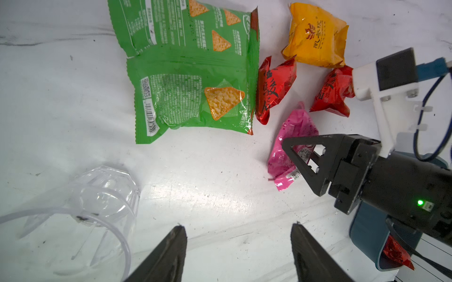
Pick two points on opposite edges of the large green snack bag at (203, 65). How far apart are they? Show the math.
Physical span: about 13.3 cm
Edge pixels: (127, 72), (258, 61)
Span in the image = sqrt((258 - 127)^2 + (72 - 61)^2) = 131 px
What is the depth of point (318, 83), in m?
0.249
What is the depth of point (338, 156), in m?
0.164
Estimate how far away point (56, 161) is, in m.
0.153
